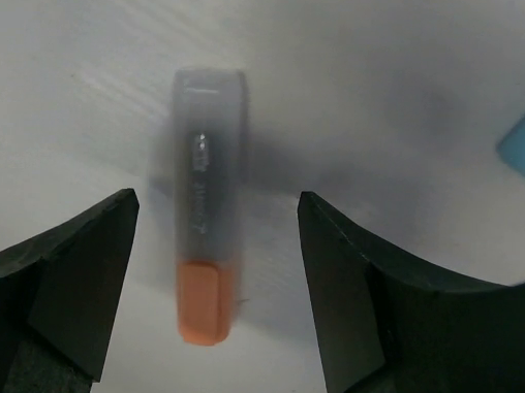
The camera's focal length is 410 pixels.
For this frame, decide whether the end effector is aligned with the orange marker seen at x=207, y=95 to within 0.016 m.
No
From where this photo was taken, how far away is the orange marker? I need it in m.
Close to 0.143 m.
